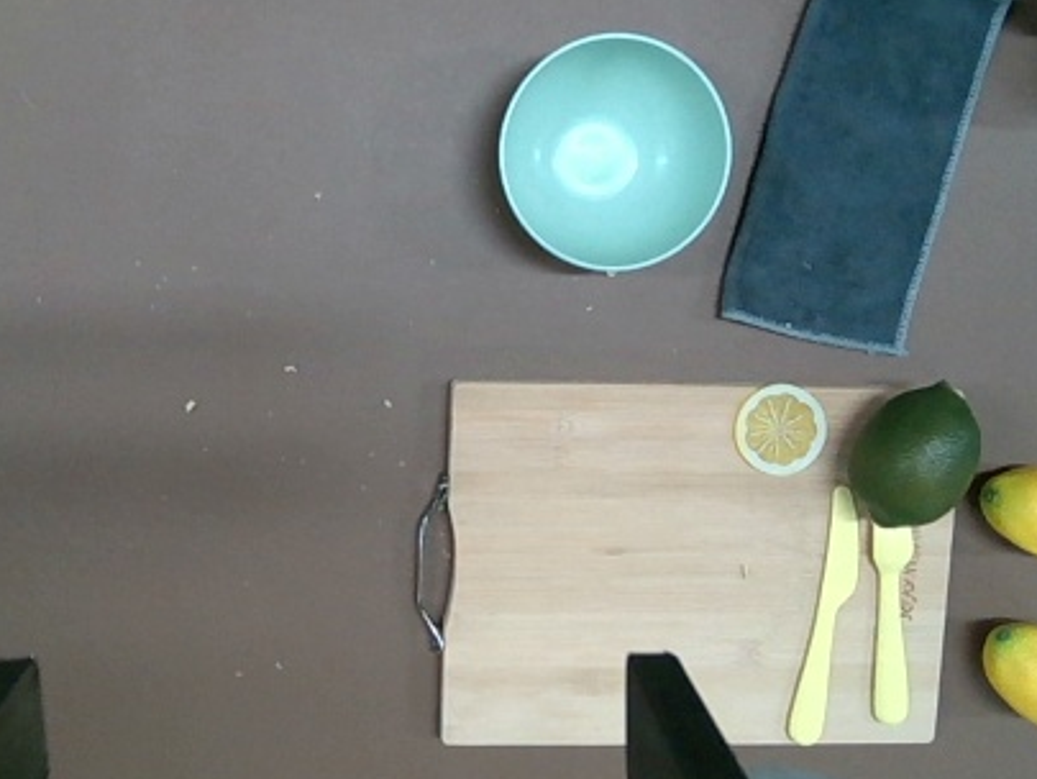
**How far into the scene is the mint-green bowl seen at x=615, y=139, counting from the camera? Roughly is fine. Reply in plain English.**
It's roughly 60 cm from the lens.

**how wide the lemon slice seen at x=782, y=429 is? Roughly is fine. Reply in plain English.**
6 cm, roughly.

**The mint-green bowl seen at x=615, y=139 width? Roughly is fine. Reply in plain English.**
About 13 cm.

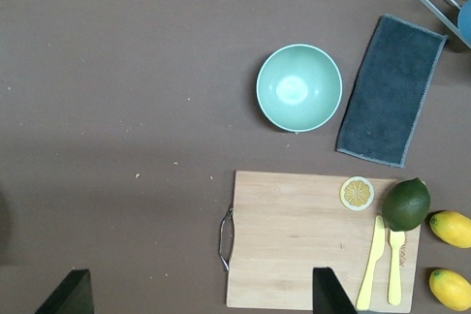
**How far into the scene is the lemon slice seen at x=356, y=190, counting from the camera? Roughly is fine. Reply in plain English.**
It's roughly 63 cm from the lens.

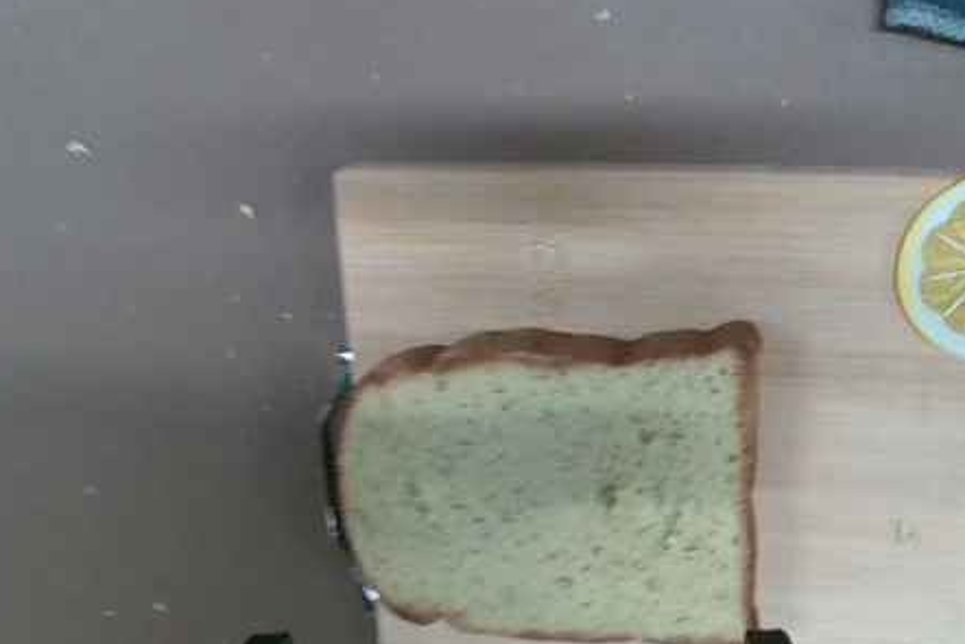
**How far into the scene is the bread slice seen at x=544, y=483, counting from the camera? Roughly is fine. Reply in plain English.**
It's roughly 28 cm from the lens.

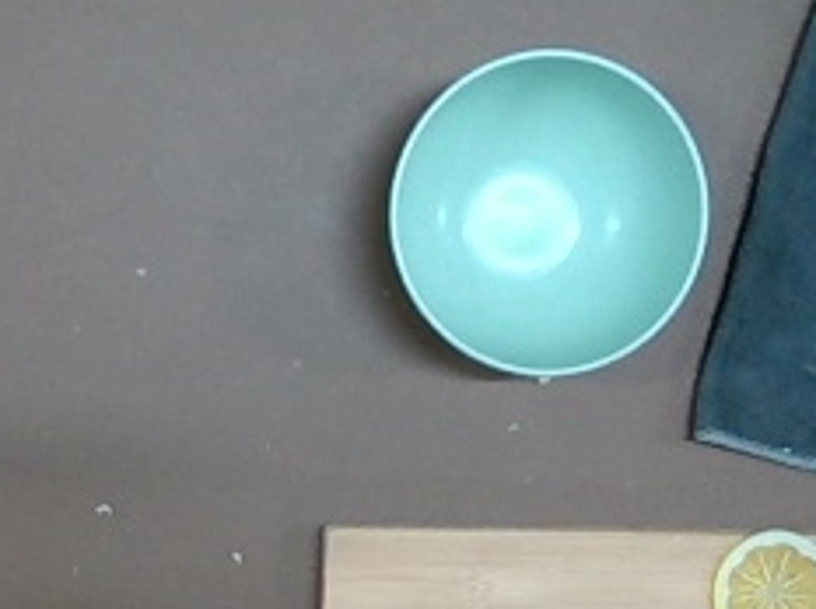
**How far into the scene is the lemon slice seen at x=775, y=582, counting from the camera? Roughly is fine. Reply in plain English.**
It's roughly 62 cm from the lens.

